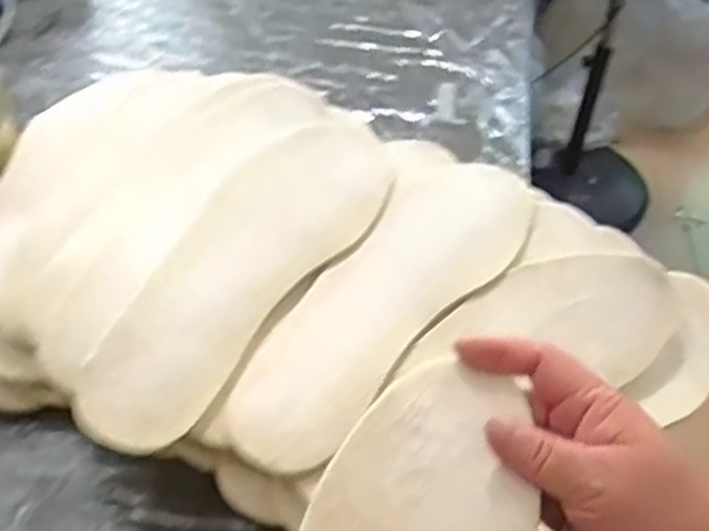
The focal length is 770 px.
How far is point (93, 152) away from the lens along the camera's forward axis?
54.5cm

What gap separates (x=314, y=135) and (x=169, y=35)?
0.321 m

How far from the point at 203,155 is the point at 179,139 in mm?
27

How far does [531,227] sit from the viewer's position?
0.520 metres

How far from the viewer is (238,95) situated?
56.8cm

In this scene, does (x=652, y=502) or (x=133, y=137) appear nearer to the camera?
(x=652, y=502)

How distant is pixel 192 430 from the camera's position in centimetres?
40.5

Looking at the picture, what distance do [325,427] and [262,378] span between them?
0.045 m

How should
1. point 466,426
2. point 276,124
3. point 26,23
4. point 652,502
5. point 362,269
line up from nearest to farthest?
point 652,502 → point 466,426 → point 362,269 → point 276,124 → point 26,23

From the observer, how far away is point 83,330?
0.411 metres

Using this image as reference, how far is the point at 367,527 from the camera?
33.0 centimetres

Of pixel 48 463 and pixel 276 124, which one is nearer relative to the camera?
pixel 48 463

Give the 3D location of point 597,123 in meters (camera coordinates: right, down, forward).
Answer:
(0.560, -0.327, 1.759)

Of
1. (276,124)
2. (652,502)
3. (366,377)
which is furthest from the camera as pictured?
(276,124)

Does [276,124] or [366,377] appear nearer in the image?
[366,377]

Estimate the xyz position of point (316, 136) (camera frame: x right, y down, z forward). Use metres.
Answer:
(-0.026, -0.088, 0.533)

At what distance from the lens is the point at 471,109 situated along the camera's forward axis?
0.691 metres

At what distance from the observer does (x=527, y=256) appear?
50.6 centimetres

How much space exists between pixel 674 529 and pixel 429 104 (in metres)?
0.472

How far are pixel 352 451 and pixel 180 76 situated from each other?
38.2 centimetres

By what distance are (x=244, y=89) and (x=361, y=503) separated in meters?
0.343

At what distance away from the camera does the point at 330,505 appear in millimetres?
336

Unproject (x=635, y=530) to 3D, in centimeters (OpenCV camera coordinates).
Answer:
(11.2, 10.5, 30.2)
